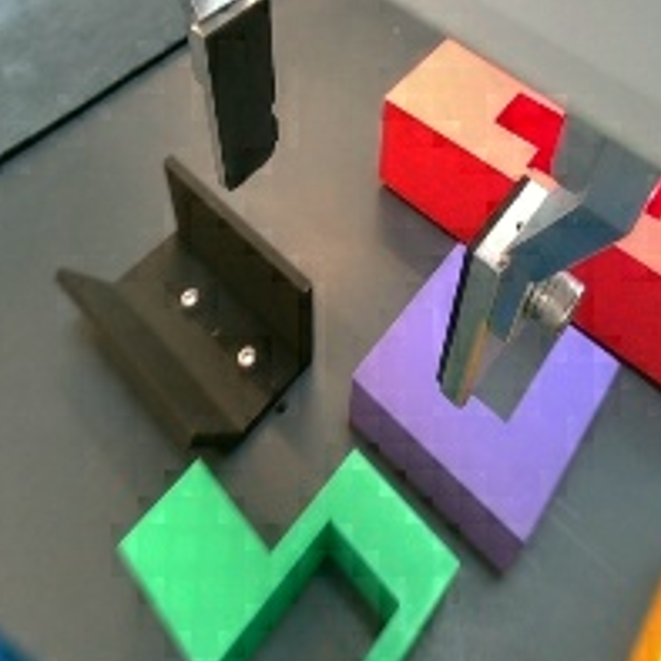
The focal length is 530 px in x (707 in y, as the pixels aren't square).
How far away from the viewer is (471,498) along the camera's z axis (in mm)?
239

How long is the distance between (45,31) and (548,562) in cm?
44.6

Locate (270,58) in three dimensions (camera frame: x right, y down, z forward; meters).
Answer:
(-0.020, -0.067, 0.174)

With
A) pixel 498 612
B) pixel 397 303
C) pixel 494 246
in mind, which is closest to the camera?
pixel 494 246

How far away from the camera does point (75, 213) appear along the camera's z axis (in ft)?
1.201

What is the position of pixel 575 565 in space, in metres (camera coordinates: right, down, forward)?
(0.118, 0.085, 0.251)

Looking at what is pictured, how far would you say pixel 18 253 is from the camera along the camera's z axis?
0.346 m

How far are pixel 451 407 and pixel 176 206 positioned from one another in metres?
0.193

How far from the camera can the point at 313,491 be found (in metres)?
0.267

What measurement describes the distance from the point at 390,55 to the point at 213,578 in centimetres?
37.6

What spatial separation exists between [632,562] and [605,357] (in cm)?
7.7

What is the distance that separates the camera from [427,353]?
0.273 m

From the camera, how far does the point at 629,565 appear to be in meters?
0.252

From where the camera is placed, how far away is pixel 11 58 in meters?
0.393

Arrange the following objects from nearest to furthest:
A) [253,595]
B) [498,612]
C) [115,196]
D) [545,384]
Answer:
[253,595] < [498,612] < [545,384] < [115,196]

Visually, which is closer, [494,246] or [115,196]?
[494,246]

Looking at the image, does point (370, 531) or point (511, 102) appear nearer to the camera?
point (370, 531)

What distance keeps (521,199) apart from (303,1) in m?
0.457

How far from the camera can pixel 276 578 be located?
21.5 centimetres

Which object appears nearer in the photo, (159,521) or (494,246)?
(494,246)

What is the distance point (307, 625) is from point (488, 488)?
0.095 m

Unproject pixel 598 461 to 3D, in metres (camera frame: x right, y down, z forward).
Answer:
(0.143, 0.052, 0.279)

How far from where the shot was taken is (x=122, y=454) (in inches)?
10.84
